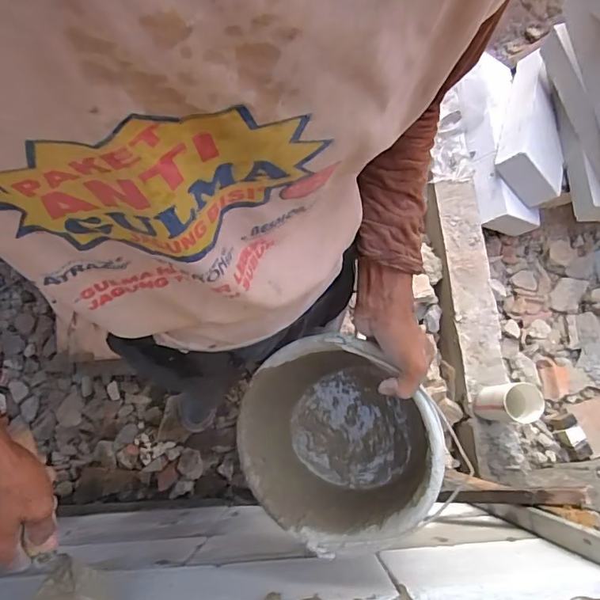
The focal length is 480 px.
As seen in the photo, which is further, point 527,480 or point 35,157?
point 527,480

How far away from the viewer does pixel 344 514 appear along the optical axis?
613mm

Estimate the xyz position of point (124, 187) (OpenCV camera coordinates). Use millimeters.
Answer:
(-91, -58, 252)

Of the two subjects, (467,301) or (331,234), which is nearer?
(331,234)

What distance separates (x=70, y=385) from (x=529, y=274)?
1.58m

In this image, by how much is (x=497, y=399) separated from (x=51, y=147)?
1196 millimetres

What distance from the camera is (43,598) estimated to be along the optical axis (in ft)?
1.60

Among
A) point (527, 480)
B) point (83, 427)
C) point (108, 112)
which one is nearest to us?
point (108, 112)

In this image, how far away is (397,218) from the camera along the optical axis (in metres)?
0.48

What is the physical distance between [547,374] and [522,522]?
94.1 centimetres

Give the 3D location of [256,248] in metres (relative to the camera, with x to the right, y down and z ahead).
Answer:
(-0.035, -0.040, 0.381)

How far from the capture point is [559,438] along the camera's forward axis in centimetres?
150.2

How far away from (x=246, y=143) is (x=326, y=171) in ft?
0.24

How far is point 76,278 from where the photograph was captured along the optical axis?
0.34 metres

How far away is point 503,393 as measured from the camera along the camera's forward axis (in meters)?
1.20

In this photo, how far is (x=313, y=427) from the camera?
671 mm

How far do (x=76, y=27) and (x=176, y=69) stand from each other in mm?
40

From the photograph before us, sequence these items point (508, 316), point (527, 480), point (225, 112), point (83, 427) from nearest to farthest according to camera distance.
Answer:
1. point (225, 112)
2. point (527, 480)
3. point (83, 427)
4. point (508, 316)

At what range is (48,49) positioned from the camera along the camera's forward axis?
0.616 ft

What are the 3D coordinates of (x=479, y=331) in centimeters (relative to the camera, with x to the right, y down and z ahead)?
(53.4, 9.3, 144.0)

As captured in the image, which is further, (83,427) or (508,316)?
(508,316)

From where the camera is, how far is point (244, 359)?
0.59 meters

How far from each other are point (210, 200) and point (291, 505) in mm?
427
